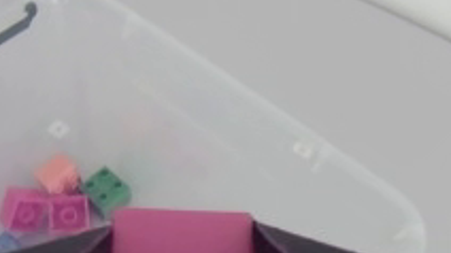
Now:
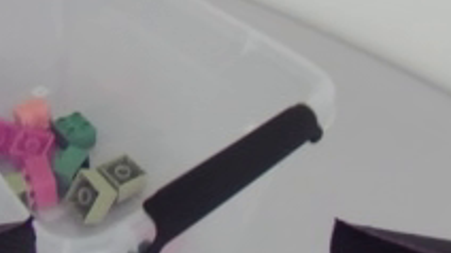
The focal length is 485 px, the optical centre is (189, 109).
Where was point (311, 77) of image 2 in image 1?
[397, 212]
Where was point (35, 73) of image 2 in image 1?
[50, 132]
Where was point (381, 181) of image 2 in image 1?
[435, 195]
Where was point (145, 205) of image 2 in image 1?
out of view
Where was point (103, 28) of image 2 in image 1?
[124, 91]
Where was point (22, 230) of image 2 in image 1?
on the gripper
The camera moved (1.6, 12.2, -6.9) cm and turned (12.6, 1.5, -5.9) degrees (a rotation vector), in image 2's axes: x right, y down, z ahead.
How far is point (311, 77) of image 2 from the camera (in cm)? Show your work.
Match in image 1: (397, 212)
Lens distortion: too large to triangulate
Depth by eye ~ 27.0 cm
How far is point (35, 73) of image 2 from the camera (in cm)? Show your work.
Match in image 1: (50, 132)
Lens distortion: too large to triangulate
Depth by eye ~ 43.2 cm
